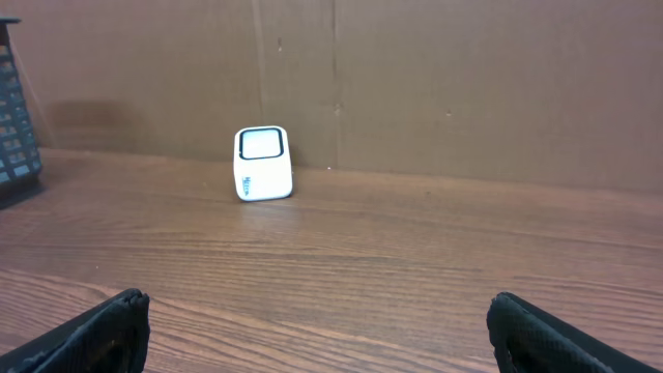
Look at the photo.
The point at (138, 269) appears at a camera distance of 39.6 centimeters.
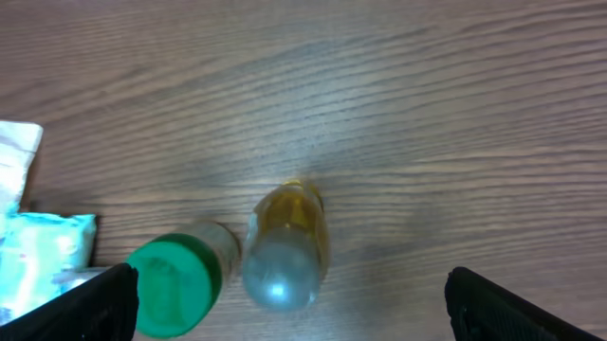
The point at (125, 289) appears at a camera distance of 8.8 centimeters.
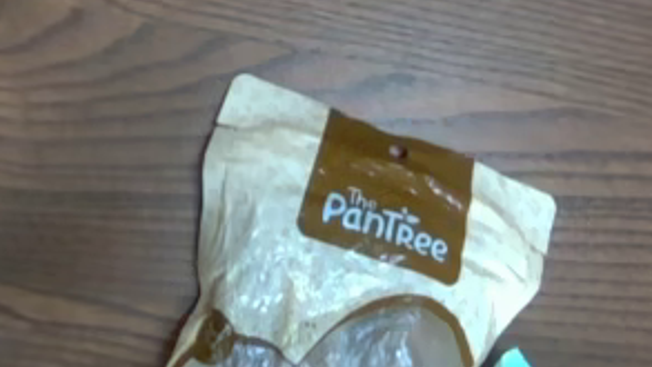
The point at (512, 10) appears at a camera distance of 33.8 centimeters.
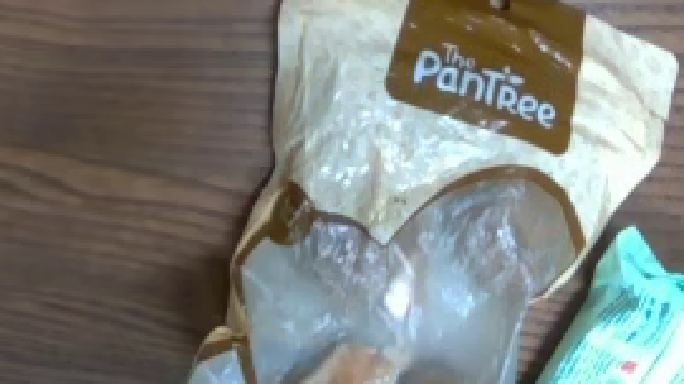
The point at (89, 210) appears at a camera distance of 31.2 centimeters.
